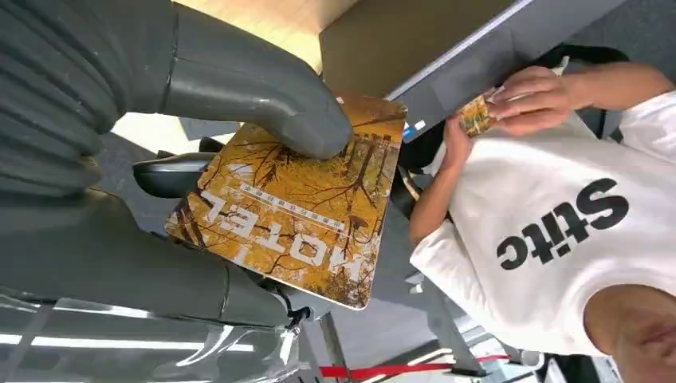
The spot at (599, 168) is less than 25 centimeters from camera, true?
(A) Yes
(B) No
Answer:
(B)
